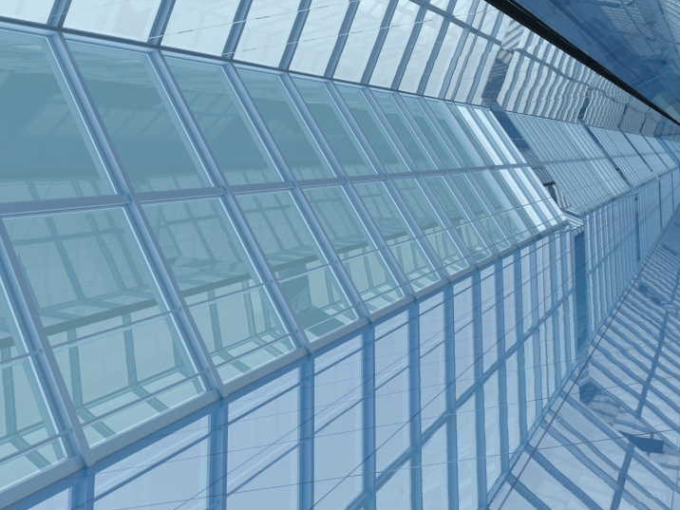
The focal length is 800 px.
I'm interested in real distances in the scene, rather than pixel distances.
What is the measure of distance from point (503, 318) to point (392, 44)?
5.37 meters

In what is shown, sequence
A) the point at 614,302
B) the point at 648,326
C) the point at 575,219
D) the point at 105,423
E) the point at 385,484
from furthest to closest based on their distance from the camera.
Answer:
the point at 105,423, the point at 575,219, the point at 614,302, the point at 648,326, the point at 385,484

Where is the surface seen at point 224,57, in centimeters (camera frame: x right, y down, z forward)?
(-185, -308, 1261)

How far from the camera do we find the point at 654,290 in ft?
26.9

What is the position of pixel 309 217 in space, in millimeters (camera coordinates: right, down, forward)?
(-473, -571, 12736)

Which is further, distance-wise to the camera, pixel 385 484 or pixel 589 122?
pixel 589 122

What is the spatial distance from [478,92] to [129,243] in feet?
91.7

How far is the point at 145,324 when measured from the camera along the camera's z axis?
45.2 meters

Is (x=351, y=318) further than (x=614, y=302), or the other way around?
(x=351, y=318)

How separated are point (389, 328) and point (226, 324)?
101 feet

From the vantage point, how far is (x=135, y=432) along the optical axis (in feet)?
25.2

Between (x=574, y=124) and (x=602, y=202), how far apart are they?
5.33 m

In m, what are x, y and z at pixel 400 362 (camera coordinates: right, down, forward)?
(0.55, 0.92, 8.03)

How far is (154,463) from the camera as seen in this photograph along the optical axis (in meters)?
6.43

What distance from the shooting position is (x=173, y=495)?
5328mm

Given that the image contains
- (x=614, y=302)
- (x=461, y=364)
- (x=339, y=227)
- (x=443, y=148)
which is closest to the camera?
(x=461, y=364)

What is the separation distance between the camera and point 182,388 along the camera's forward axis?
44287 mm

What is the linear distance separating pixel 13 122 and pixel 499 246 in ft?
104

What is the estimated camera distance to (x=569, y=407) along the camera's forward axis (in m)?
4.83

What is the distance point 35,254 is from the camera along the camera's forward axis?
49389 millimetres

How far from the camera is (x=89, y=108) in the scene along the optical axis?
30.5 ft

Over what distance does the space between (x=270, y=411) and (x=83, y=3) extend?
14.7ft

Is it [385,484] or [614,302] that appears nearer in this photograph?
[385,484]
